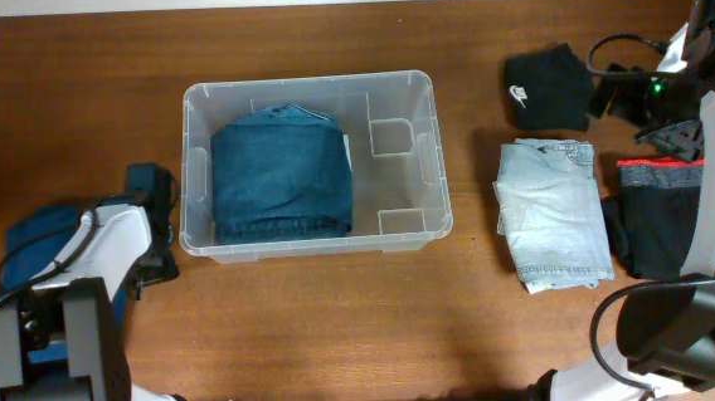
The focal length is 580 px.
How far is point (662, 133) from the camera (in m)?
0.659
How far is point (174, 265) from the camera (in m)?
0.861
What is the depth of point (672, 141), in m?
0.658
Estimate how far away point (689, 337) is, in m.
0.447
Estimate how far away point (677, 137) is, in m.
0.658
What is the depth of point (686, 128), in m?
0.660
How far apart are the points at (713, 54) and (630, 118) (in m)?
0.165
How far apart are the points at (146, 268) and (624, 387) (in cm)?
57.9
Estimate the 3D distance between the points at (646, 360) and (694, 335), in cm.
5.4
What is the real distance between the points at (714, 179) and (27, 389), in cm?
58.1
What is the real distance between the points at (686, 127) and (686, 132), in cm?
0.6
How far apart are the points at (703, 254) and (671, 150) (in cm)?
26.0
